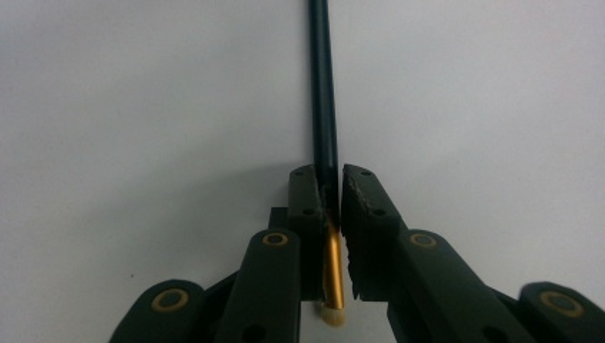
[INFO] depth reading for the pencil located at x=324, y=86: 11 cm
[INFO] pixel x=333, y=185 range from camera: 10 cm
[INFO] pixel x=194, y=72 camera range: 11 cm
